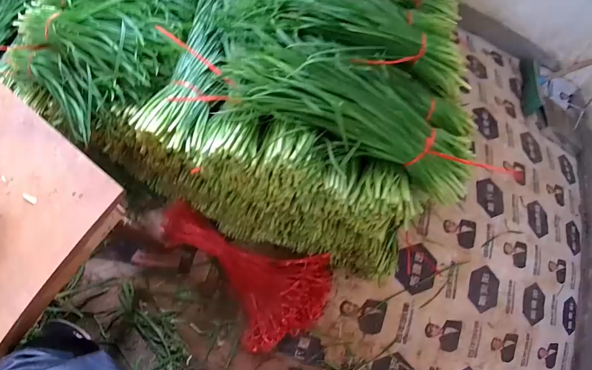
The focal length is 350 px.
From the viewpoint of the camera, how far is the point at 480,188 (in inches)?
38.08

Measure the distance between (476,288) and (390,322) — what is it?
0.972ft

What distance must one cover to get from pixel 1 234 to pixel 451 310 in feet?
3.292

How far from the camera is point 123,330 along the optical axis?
693 millimetres

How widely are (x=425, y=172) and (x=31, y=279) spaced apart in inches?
24.81

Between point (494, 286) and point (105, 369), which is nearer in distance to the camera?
point (105, 369)

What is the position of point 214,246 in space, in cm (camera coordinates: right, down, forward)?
(-18.0, 13.8, 74.8)

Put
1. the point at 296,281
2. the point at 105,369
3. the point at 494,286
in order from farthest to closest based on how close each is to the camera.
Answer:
the point at 494,286 → the point at 296,281 → the point at 105,369

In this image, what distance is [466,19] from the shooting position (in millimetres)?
1213

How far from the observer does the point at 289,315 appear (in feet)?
2.234

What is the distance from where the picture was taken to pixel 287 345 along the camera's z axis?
736 millimetres

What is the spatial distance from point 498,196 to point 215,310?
0.903 m

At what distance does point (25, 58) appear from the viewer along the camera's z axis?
59.8 cm

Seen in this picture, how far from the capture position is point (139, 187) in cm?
79.4

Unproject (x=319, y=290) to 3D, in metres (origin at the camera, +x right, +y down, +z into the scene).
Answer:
(0.055, 0.221, 0.716)

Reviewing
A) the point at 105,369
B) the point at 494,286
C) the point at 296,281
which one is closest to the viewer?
the point at 105,369

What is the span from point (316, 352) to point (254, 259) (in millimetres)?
265

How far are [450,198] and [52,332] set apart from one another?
108.8cm

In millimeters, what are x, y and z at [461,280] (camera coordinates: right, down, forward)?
(470, 238, 855)

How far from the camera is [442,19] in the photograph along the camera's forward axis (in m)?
0.723

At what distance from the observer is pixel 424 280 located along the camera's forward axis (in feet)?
2.743

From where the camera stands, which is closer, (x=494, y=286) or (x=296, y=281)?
(x=296, y=281)

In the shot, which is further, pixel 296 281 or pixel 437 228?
pixel 437 228
